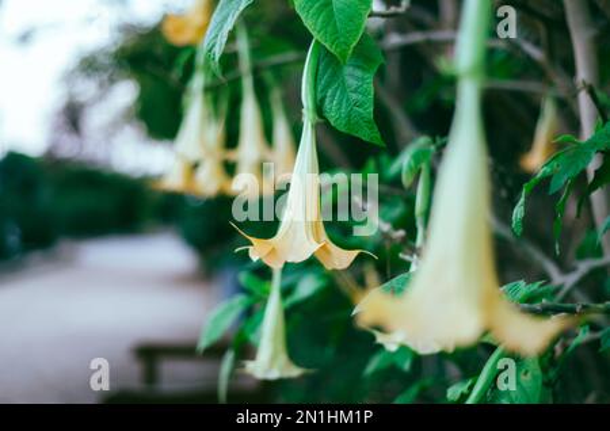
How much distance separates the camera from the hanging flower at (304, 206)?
Measured from the camera, the hanging flower at (304, 206) is 104.6 cm away.
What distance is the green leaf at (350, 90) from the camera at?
Judging by eye, the green leaf at (350, 90) is 109.0 cm from the camera.
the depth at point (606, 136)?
Point (606, 136) sits 114.2 cm from the camera.
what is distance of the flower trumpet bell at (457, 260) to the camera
The image puts the flower trumpet bell at (457, 260) at a depth of 74.6 cm.
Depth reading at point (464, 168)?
The depth at point (464, 168) is 74.1 cm.
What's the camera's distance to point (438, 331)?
The depth of point (438, 331) is 73.8 cm.
